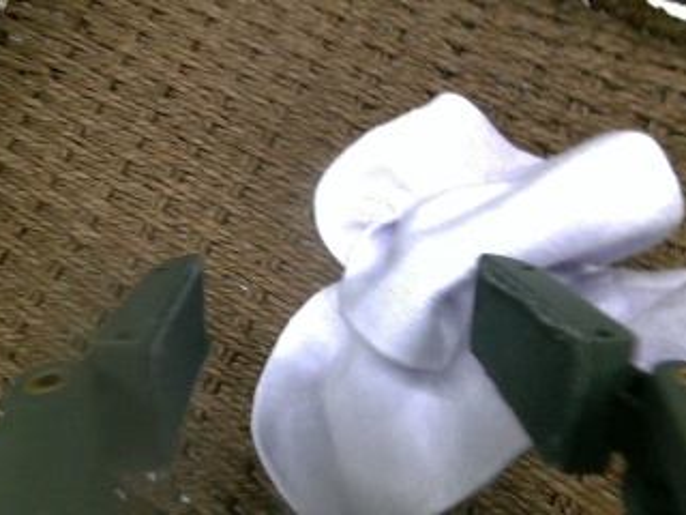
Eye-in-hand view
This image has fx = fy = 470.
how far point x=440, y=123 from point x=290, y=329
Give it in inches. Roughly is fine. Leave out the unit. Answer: 4
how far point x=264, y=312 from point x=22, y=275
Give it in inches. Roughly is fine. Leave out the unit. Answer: 4
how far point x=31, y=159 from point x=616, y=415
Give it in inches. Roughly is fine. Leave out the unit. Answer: 8
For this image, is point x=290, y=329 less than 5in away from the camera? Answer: nope
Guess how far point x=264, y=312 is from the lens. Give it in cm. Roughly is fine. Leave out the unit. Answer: 17
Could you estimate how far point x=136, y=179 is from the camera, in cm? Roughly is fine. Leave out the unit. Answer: 18
